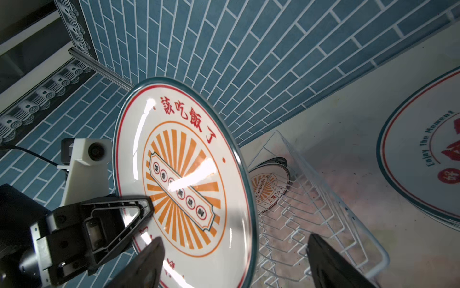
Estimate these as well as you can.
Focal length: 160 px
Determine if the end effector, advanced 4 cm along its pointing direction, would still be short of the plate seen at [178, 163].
yes
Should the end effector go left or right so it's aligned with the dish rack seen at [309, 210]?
right
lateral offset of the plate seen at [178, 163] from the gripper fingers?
4.8 cm left
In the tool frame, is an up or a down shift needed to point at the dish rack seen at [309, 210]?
down
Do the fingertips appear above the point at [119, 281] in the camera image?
yes
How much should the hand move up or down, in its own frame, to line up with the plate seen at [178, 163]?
1.3 cm up
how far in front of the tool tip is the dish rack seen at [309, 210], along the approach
approximately 20.7 cm
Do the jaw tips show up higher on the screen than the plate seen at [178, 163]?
no
